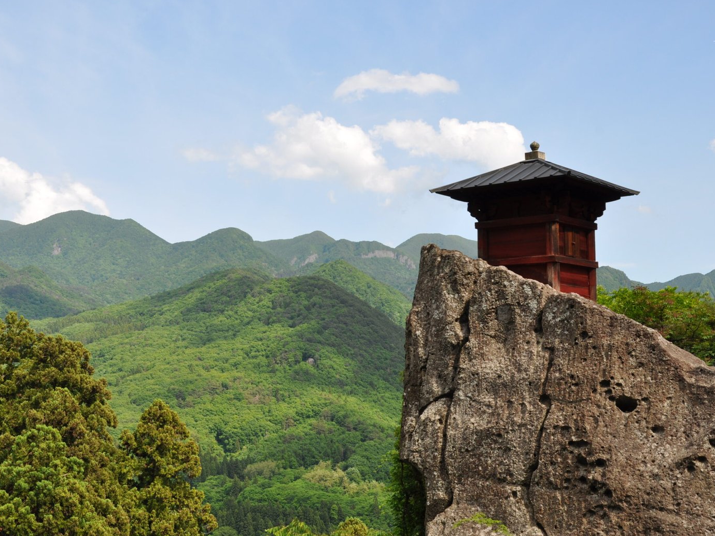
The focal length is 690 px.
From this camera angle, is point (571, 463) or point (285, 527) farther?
point (285, 527)

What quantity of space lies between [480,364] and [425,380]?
1334 millimetres

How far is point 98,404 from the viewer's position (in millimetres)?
28784

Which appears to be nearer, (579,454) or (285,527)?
(579,454)

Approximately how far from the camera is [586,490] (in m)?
11.1

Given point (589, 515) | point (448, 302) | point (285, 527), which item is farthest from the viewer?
point (285, 527)

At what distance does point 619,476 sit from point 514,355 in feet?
8.51

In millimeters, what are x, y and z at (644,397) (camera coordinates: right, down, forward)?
(4503, 2029, 11002)

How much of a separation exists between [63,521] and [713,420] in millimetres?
21034

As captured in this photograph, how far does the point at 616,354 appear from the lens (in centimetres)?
1134

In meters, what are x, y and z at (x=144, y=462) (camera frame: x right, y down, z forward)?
(-8.71, 7.96, 28.03)

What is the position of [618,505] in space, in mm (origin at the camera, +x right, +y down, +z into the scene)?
(4010, 3651, 10766)

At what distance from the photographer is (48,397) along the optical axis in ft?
89.1

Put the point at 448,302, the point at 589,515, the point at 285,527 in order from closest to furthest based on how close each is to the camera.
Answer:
the point at 589,515 → the point at 448,302 → the point at 285,527

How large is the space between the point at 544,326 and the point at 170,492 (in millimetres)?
20256

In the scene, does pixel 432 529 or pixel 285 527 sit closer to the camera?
pixel 432 529

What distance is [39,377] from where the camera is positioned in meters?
27.7

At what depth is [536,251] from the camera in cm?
1445

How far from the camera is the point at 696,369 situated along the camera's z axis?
10.9 meters

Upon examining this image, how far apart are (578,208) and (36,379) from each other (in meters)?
22.6

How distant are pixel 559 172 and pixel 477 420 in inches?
205

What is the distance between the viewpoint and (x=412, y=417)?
13.6 meters

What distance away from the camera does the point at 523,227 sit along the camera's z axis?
48.3 feet
